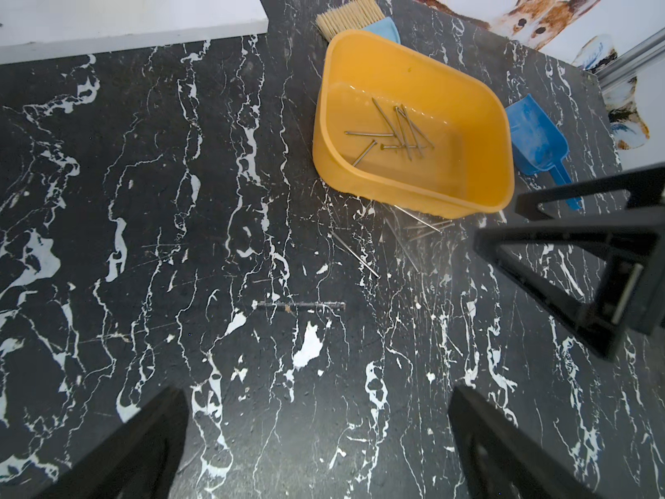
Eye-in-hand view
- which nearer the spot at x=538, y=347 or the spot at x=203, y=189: The spot at x=203, y=189
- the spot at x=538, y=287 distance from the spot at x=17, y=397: 35.9 centimeters
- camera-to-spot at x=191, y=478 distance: 22.0 centimeters
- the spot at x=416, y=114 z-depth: 37.9 centimeters
